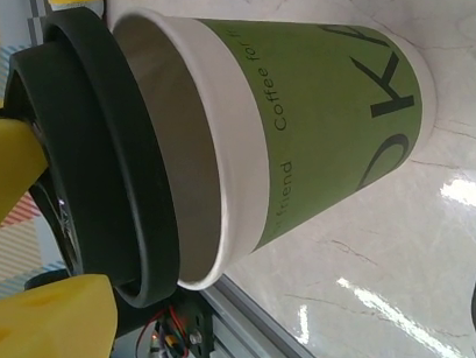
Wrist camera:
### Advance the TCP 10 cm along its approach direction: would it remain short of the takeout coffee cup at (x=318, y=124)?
no

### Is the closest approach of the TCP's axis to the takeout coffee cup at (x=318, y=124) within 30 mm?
yes

